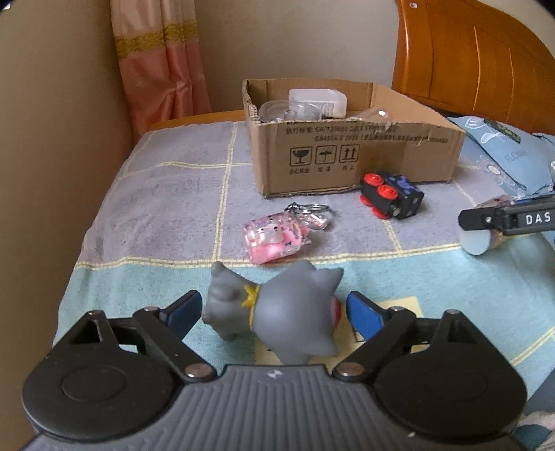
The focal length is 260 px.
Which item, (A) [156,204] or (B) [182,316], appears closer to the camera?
(B) [182,316]

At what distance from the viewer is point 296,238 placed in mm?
191

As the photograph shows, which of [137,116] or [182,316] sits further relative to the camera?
[137,116]

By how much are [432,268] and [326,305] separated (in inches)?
4.94

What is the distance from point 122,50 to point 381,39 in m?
0.89

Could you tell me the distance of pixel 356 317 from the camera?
0.12 m

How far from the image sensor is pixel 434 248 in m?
0.20

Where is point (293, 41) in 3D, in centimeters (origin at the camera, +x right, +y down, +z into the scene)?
(6.8, -69.8, 75.3)

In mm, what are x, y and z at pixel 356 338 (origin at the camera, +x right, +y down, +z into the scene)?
(52, 67, 150)

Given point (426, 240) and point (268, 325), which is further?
point (426, 240)

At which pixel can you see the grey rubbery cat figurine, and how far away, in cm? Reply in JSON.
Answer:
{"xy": [277, 322], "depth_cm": 11.7}

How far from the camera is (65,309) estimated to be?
0.506 ft

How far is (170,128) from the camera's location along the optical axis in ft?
1.31

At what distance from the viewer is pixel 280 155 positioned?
219mm

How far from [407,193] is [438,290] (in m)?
0.09

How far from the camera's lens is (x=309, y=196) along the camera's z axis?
0.832 ft

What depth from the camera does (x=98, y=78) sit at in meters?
0.44

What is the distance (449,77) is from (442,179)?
766 mm
